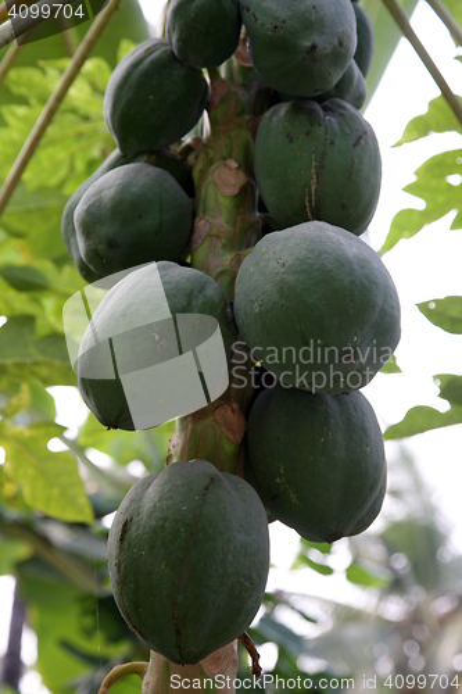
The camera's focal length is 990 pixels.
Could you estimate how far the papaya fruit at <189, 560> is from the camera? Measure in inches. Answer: 31.9 inches
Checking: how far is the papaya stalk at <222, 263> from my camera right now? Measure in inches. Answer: 37.4 inches
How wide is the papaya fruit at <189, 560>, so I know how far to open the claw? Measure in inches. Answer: 5.2 inches
